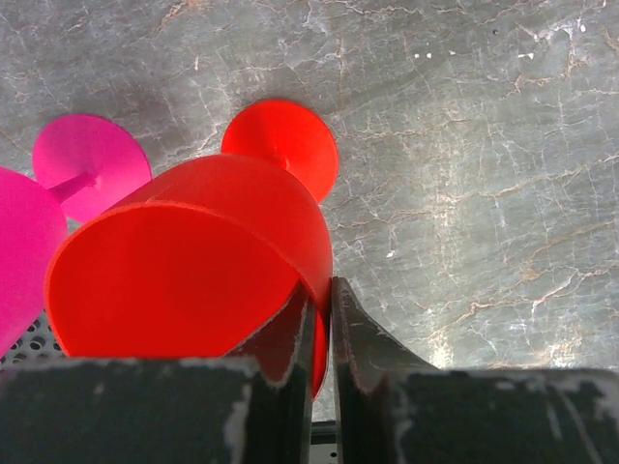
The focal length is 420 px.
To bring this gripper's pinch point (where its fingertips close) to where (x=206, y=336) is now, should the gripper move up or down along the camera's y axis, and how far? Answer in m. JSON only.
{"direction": "down", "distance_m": 0.022}

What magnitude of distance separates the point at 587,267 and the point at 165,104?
0.31m

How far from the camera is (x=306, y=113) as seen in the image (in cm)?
25.4

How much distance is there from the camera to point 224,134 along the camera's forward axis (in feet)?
0.85

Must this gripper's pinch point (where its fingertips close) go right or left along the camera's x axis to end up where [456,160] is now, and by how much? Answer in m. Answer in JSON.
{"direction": "right", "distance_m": 0.089}

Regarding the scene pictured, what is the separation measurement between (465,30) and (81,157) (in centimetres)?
24.5

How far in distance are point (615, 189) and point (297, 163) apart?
216mm

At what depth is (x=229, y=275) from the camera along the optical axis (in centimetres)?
17.5

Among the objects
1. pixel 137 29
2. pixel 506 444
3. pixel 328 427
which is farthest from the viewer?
pixel 328 427

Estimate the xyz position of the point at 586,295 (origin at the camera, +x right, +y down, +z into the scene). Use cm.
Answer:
(21.1, 4.8, 30.6)

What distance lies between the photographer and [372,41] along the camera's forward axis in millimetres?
239

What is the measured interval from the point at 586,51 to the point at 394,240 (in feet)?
0.53

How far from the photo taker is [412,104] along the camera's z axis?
25.3cm

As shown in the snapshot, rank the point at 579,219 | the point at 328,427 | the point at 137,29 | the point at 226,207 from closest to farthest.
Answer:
the point at 226,207
the point at 137,29
the point at 579,219
the point at 328,427

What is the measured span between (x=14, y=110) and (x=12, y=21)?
0.05m

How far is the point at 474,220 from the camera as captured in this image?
0.28 meters

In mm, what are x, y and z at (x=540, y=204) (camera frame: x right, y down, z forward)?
(158, -19, 277)

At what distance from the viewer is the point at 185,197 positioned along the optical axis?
4.41 inches

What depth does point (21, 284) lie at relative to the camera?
0.503 ft

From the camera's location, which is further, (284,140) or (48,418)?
(284,140)

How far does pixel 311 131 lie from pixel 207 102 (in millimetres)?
65

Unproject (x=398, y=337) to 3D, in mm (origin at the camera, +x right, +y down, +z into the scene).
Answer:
(70, 83, 325)

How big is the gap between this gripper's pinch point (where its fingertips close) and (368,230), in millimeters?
145

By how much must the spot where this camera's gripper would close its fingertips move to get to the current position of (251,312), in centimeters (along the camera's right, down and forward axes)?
(-2.9, 1.4, 2.1)

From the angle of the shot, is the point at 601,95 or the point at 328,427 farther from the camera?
the point at 328,427

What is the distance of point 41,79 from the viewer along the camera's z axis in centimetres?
25.4
